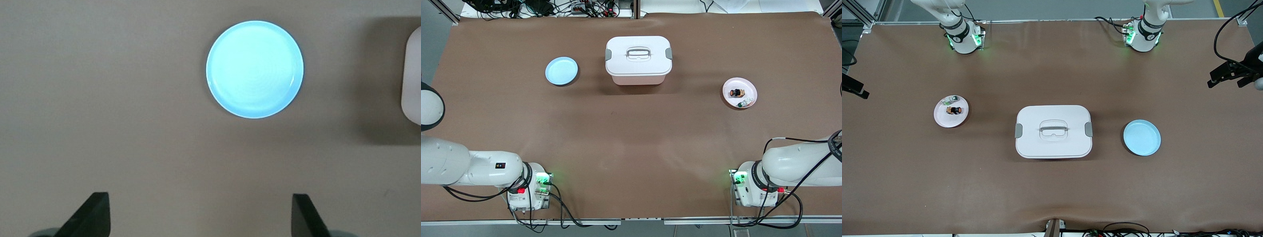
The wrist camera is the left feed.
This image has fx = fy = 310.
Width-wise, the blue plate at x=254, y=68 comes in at one hundred eighty-eight millimetres.
